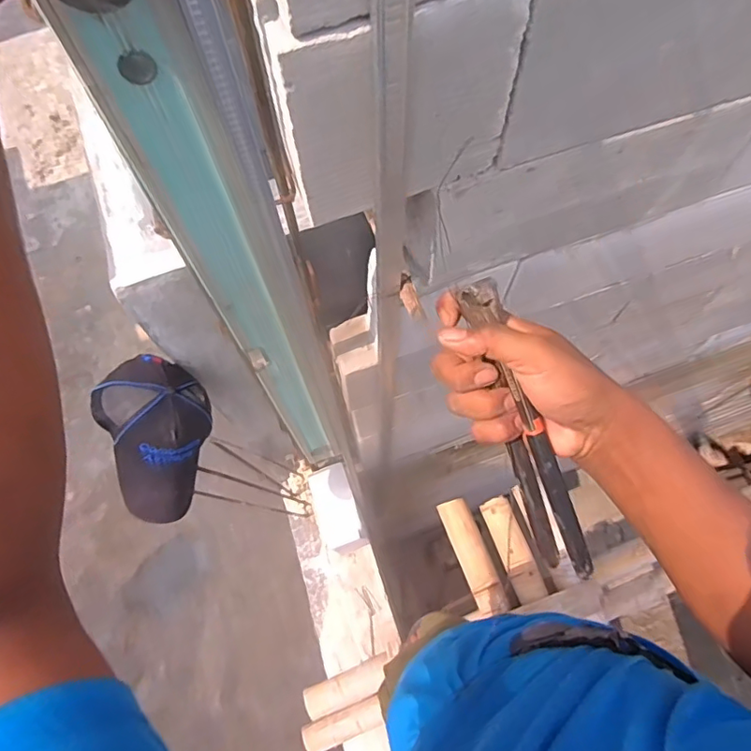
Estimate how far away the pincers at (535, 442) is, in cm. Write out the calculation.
Opposite edges: (482, 279), (580, 577)
True size: about 22.7 cm
Size in pixels = sqrt((580 - 482)^2 + (577 - 279)^2) = 314 px
Focal length: about 540 px
Depth = focal length * true size / size in pixels = 540 * 22.7 / 314 = 39.0 cm
